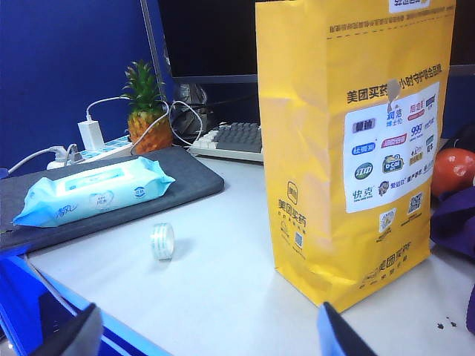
Operator: To tow the tape farther from the pale blue wipes packet at (87, 193), which way should the robot drag it, right or left?
Robot: Right.
Operator: Numbering the items starting from the image's right edge, which gets number 1, the tape or the pale blue wipes packet at (87, 193)?
Robot: The tape.
Operator: A snug case is made for the pale blue wipes packet at (87, 193) and another for the tape. Which case should the gripper reach for to store the pale blue wipes packet at (87, 193), the bigger box or the smaller box?
Robot: The bigger box.
Operator: Is the pale blue wipes packet at (87, 193) less likely than the tape to fit entirely within the robot hand?
Robot: Yes.
